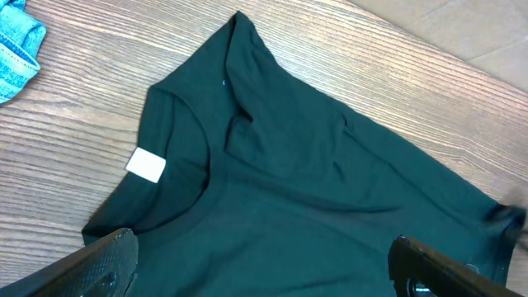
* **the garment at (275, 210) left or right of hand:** Right.
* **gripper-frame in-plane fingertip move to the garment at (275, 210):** Right: 14 millimeters and down: 149 millimeters.
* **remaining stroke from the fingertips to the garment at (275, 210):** 203 millimeters.
